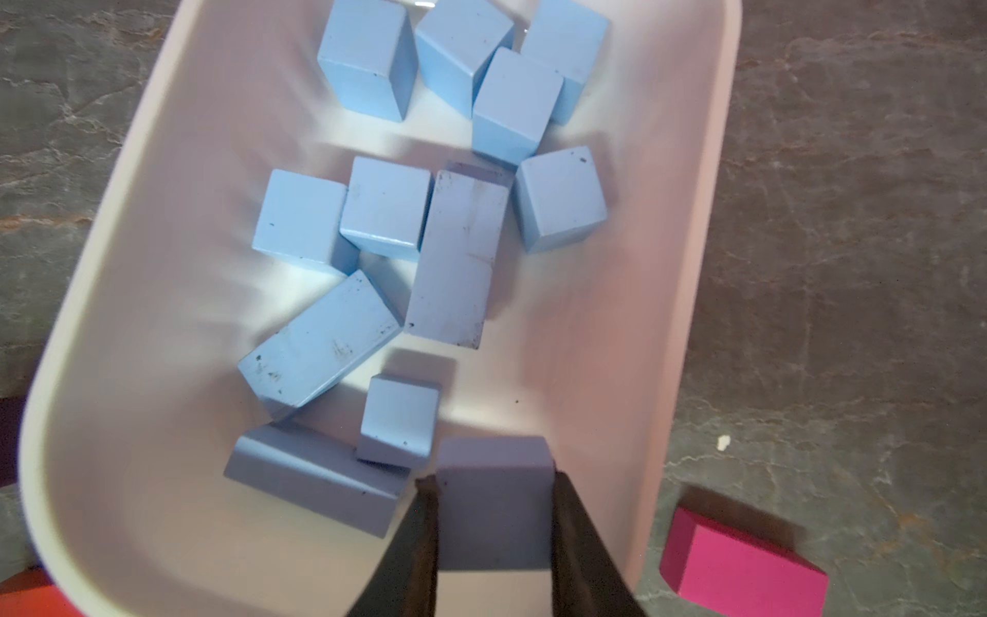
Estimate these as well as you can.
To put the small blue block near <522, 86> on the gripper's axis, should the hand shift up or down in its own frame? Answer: Move the gripper up.
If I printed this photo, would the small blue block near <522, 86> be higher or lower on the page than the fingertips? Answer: In the photo, the small blue block near <522, 86> appears higher than the fingertips.
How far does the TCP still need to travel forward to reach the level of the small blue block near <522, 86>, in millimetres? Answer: Approx. 98 mm.
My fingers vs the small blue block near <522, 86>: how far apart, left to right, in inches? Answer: 0.5 in to the right, more or less.
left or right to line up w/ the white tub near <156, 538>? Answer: Left.
